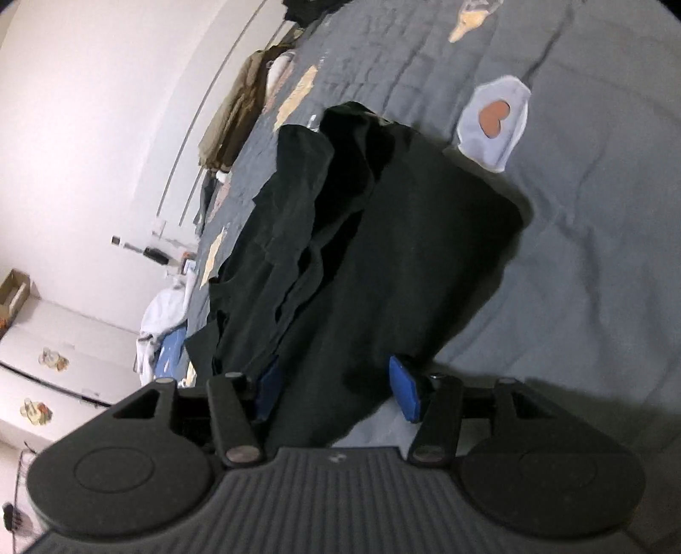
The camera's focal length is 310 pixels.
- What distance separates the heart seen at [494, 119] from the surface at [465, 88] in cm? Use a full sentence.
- The segment joining the heart seen at [494, 119] and the surface at [465, 88] has a length of 5.2cm.
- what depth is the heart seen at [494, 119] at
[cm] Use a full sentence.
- From where the picture was taken, the heart seen at [494, 119] is about 15.4cm away.
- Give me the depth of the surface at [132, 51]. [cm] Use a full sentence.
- Measured from the camera, the surface at [132, 51] is 109.1cm away.
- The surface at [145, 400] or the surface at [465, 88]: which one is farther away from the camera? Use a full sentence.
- Between the surface at [145, 400] and the surface at [465, 88], the greater distance from the camera belongs to the surface at [465, 88].
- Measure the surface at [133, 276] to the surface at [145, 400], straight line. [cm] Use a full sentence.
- The vector from the surface at [133, 276] to the surface at [145, 400] has a length of 233.7cm.
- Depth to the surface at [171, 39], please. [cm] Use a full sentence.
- In camera coordinates, the surface at [171, 39] has a depth of 113.1cm.
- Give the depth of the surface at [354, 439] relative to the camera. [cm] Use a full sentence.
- Seen from the camera, the surface at [354, 439] lies at a depth of 15.9cm.
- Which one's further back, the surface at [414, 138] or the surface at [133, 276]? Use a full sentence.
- Seen from the camera, of the surface at [414, 138] and the surface at [133, 276] the further one is the surface at [133, 276].
